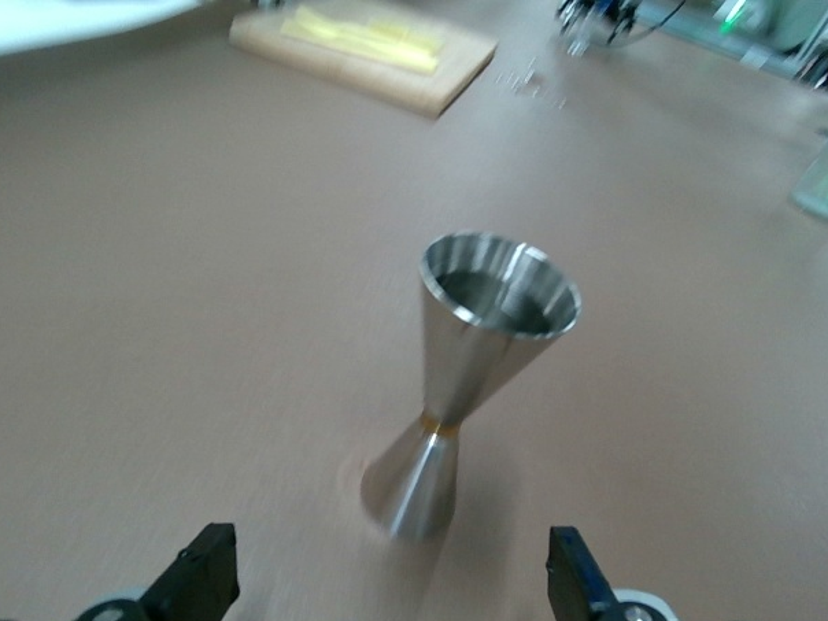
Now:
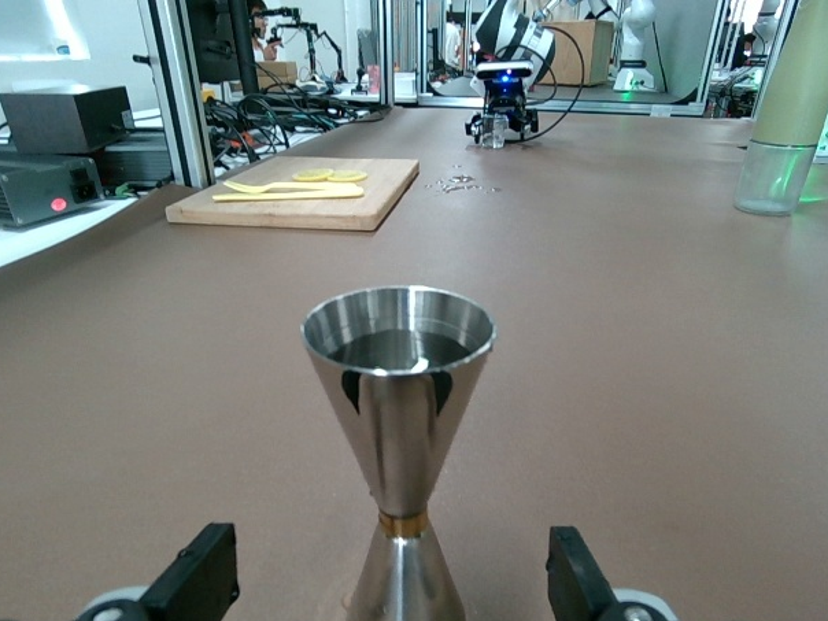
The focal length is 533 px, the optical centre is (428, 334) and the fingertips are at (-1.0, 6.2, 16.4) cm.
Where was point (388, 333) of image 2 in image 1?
[486, 278]
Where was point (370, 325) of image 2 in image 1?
[473, 265]
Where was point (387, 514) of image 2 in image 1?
[429, 417]
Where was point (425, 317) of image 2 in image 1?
[523, 278]
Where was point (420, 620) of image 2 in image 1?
[425, 499]
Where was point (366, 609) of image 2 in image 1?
[384, 478]
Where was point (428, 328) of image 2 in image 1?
[522, 288]
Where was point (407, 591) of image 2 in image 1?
[423, 476]
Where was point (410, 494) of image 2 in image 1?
[454, 411]
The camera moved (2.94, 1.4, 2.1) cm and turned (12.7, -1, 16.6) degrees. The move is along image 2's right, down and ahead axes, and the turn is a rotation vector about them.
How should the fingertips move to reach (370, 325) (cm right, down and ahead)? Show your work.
In image 1: (473, 265)
Lens distortion: small
Without the rotation = (473, 265) rotated by (-12.7, 1, -16.6) degrees = (477, 371)
Disparity in x = 477 - 370 = 107 px
Pixels from centre = 477 - 428 = 49 px
Depth = (focal length * move right - pixels from centre * move ahead) / disparity = (533 * 2.94 - 49 * 2.1) / 107 = (1567.02 - 102.9) / 107 = 1464.12 / 107 = 13.7 cm
Right of the camera = (x - centre x) * depth / focal length = (370 - 428) * 13.7 / 533 = -1.5 cm
Down from the camera = (y - centre y) * depth / focal length = (325 - 334) * 13.7 / 533 = -0.2 cm
Offset = (right, down, depth) - fingertips = (-1.5, -0.2, 13.7) - (-1.0, 6.2, 16.4) = (-0.5, -6.4, -2.7) cm
Would the fingertips close on that exact spot? no
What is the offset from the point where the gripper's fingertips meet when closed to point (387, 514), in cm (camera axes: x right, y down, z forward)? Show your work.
In image 1: (429, 417)
Lens distortion: small
Without the rotation = (429, 417) rotated by (-12.7, 1, -16.6) degrees = (481, 537)
Disparity in x = 481 - 387 = 94 px
Pixels from centre = 481 - 428 = 53 px
Depth = (focal length * move right - pixels from centre * move ahead) / disparity = (533 * 2.94 - 53 * 2.1) / 94 = (1567.02 - 111.3) / 94 = 1455.72 / 94 = 15.5 cm
Right of the camera = (x - centre x) * depth / focal length = (387 - 428) * 15.5 / 533 = -1.2 cm
Down from the camera = (y - centre y) * depth / focal length = (514 - 334) * 15.5 / 533 = 5.2 cm
Offset = (right, down, depth) - fingertips = (-1.2, 5.2, 15.5) - (-1.0, 6.2, 16.4) = (-0.2, -1.0, -0.9) cm
Would the fingertips close on that exact spot? maybe
